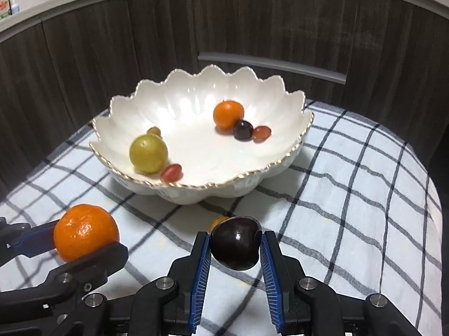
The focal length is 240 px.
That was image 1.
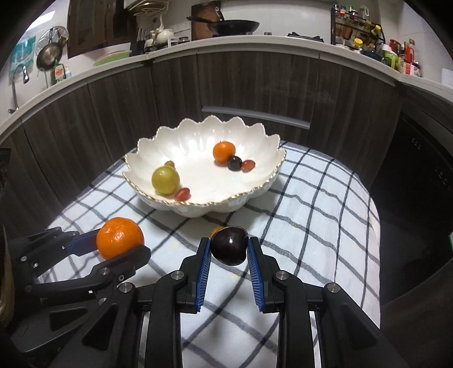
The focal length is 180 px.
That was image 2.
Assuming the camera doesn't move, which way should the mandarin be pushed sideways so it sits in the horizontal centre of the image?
Right.
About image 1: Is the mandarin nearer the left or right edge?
Left.
